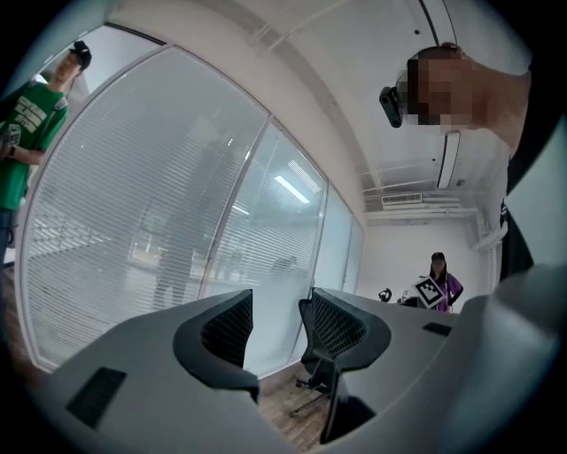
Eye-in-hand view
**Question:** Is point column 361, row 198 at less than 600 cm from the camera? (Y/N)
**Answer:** Y.

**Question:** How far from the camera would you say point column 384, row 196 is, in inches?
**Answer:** It's roughly 91.2 in from the lens.

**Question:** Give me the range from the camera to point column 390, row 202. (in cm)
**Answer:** Its depth is about 223.7 cm.

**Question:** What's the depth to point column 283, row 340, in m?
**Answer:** The depth is 0.995 m.

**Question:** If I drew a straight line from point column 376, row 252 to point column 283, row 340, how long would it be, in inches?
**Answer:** Approximately 109.1 in.

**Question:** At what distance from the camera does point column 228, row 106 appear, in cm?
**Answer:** It's roughly 65.1 cm from the lens.

